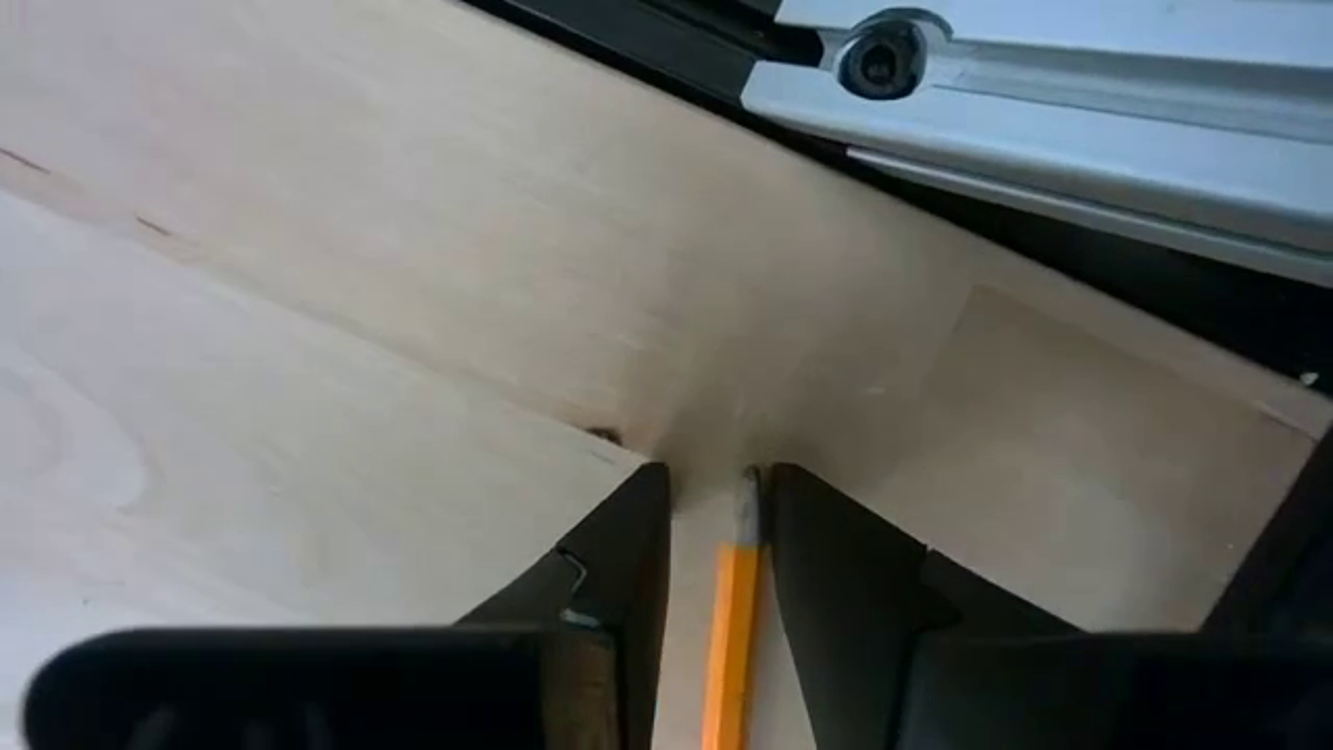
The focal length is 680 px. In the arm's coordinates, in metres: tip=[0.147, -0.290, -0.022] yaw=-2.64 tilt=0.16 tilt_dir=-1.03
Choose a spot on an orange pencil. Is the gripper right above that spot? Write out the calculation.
Orange pencil: at (738, 555)
Going straight down, the gripper lands at: (733, 497)
Offset right in the picture ≈ 0.001 m
Offset up in the picture ≈ -0.009 m
Picture right, in the arm's axes = (cos(yaw), sin(yaw)) = (cos(-2.64), sin(-2.64)) = (-0.877, -0.481)
Picture up, in the arm's axes = (-sin(yaw), cos(yaw)) = (0.481, -0.877)
Move = offset right × picture right + offset up × picture up = 0.001 × (-0.877, -0.481) + (-0.009) × (0.481, -0.877) = (-0.005, 0.007) m
Target = tip + move = (0.147, -0.290) + (-0.005, 0.007) = (0.142, -0.283) m
Distance to move = √((-0.005)² + 0.007²) = 0.009 m
Lined up (within 0.02 m)? 0.009 < 0.02, so yes
